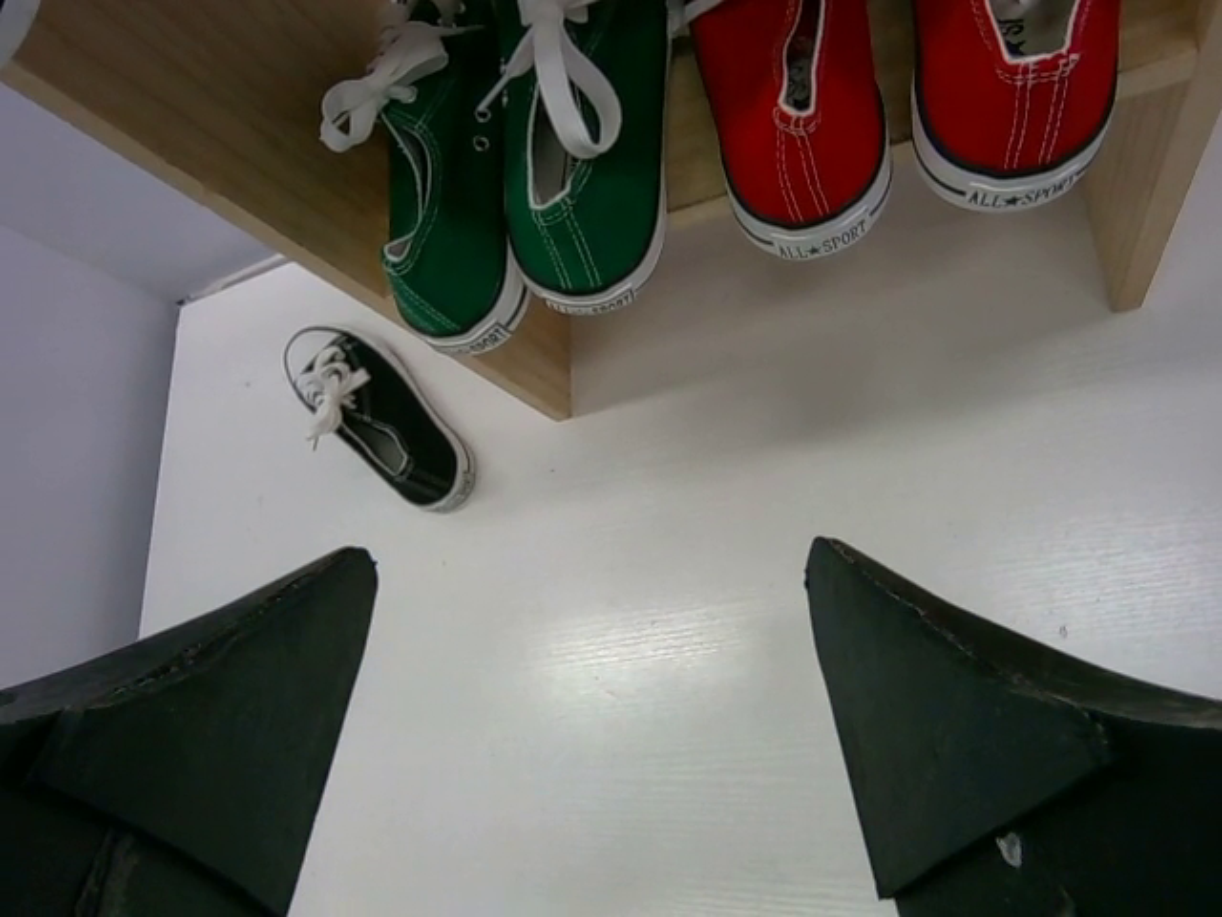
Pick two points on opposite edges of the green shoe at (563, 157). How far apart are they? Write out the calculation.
Physical size ≈ 6.2 cm
Edges: (506, 157), (661, 157)
Apparent size = 661 - 506 = 155 px
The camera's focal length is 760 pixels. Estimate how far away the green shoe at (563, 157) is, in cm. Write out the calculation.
Depth = focal length * physical size / apparent size = 760 * 6.2 / 155 = 30.4 cm
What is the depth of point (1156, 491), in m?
0.41
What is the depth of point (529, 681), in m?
0.55
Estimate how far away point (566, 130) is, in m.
0.27
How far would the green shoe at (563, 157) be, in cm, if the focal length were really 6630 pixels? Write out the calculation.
Depth = focal length * physical size / apparent size = 6630 * 6.2 / 155 = 265.2 cm
